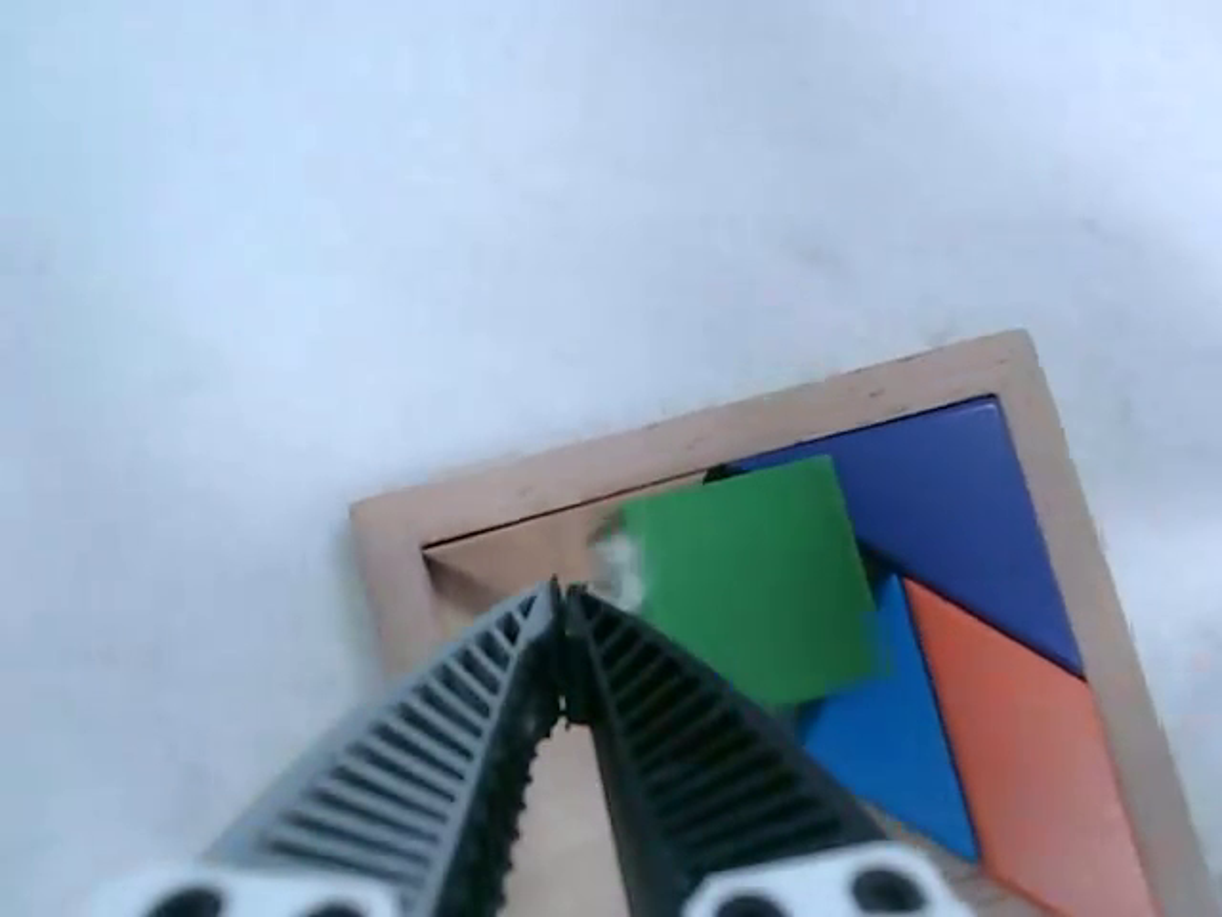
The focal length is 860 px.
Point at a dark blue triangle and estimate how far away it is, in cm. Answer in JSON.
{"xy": [946, 505], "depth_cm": 14.4}
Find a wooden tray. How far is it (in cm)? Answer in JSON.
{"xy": [392, 554], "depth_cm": 14.2}
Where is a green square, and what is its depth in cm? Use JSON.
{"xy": [764, 575], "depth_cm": 13.4}
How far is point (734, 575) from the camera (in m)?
0.13
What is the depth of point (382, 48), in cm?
16.3
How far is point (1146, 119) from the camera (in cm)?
16.5
